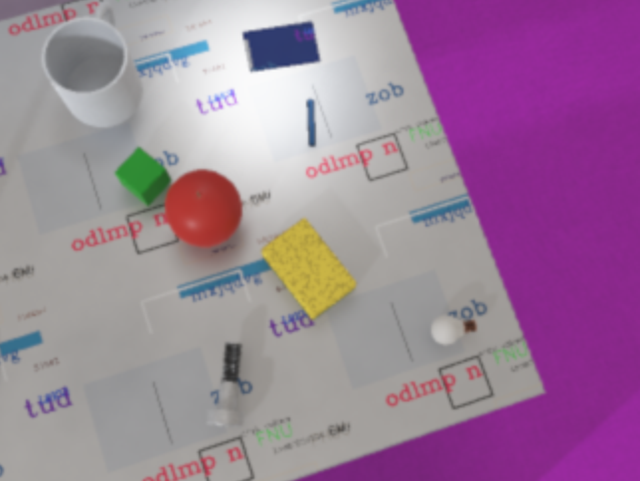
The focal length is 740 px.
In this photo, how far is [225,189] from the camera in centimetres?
78.3

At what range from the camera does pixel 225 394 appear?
76.3 cm

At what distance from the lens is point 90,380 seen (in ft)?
2.60

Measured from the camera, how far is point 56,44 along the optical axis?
830 mm

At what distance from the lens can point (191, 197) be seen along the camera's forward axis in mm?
771

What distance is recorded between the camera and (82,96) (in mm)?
800

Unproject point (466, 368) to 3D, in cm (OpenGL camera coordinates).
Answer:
(16.0, -14.1, -80.5)

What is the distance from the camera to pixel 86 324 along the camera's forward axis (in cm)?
80.8

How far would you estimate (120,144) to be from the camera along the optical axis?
0.87 m

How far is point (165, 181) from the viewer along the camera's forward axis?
84.1 centimetres
